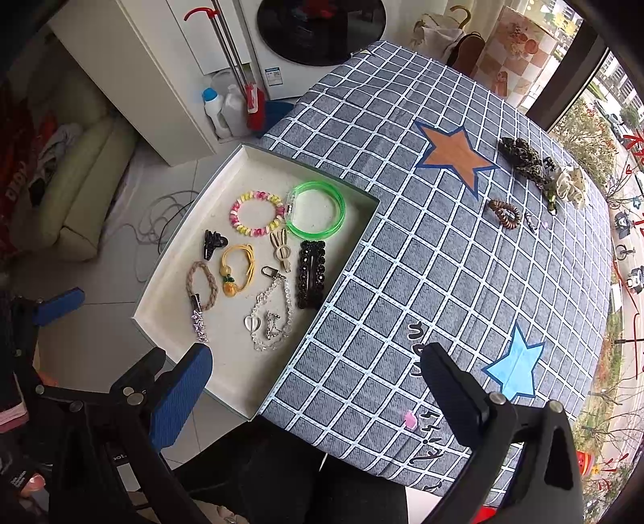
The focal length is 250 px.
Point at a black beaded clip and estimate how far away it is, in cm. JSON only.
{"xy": [311, 274], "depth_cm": 28.4}
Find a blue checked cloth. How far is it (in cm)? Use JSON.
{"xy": [403, 242], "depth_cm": 29.4}
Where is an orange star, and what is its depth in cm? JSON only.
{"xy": [455, 153], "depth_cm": 31.5}
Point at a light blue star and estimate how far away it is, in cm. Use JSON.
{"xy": [515, 363], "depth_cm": 24.9}
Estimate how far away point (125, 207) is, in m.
0.981
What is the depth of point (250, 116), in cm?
82.8
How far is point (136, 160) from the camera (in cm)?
102.2
